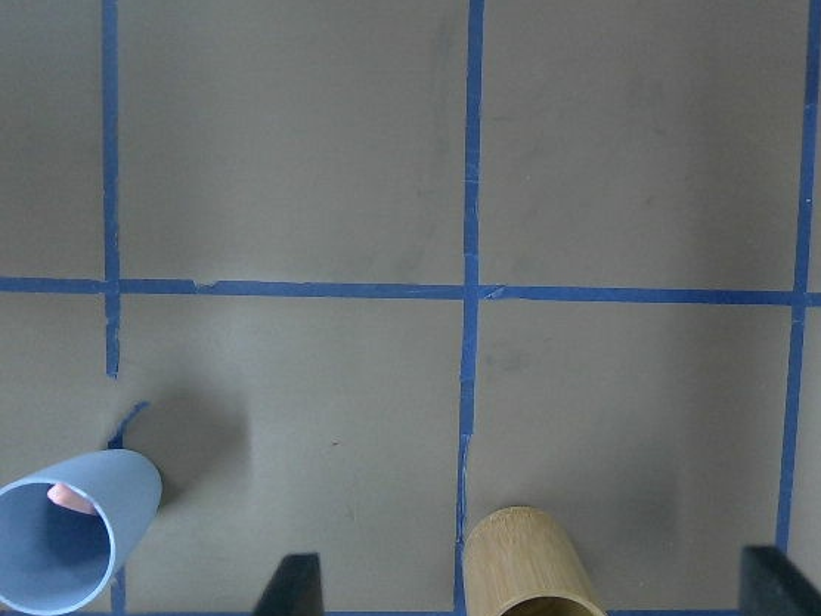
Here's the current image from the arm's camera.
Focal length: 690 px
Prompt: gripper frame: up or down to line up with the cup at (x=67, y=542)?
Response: down

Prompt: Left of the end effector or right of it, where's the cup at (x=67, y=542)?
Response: left

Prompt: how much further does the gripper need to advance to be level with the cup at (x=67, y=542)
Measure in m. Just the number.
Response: 0.269

